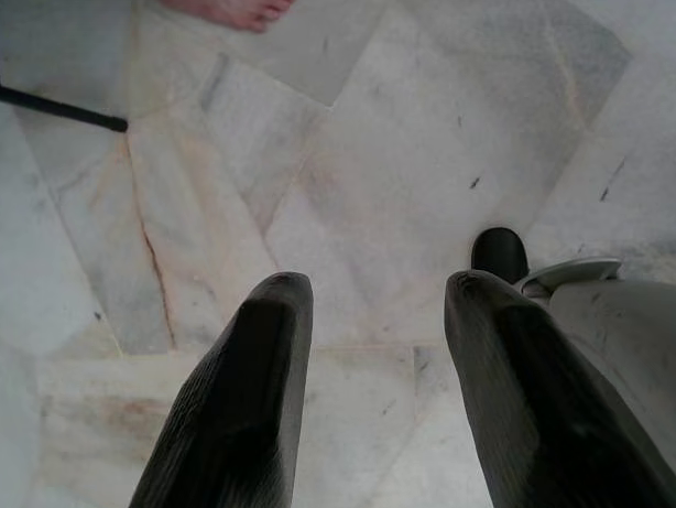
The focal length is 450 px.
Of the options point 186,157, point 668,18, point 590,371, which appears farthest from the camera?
point 186,157

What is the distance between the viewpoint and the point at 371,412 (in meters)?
0.654

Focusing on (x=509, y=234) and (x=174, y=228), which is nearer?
(x=509, y=234)

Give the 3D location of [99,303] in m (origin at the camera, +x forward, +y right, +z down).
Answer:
(0.788, -0.415, 0.087)

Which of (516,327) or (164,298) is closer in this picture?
(516,327)

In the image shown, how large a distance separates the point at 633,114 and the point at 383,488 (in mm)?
620

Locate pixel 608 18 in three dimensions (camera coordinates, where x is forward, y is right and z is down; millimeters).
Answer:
(583, 355, -310)

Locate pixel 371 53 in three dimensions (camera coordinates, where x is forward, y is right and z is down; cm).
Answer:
(65.3, 4.9, -29.1)

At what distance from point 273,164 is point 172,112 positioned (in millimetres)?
203

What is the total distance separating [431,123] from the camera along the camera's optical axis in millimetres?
632

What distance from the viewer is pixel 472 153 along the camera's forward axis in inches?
24.33

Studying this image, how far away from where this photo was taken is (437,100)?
2.067 feet

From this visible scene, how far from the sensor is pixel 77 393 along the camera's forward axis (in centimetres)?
81.0

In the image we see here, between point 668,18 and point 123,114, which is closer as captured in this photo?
point 668,18

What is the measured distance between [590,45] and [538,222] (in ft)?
0.795

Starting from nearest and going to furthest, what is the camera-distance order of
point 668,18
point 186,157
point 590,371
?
point 590,371 < point 668,18 < point 186,157

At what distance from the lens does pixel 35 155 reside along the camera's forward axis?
0.841 meters

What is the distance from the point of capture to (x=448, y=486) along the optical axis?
2.069 ft

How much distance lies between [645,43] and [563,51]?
0.099 metres

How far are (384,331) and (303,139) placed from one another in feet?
1.010

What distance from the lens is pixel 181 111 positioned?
0.732 metres

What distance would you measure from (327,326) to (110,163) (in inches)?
18.61

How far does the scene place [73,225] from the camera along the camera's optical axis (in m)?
0.805
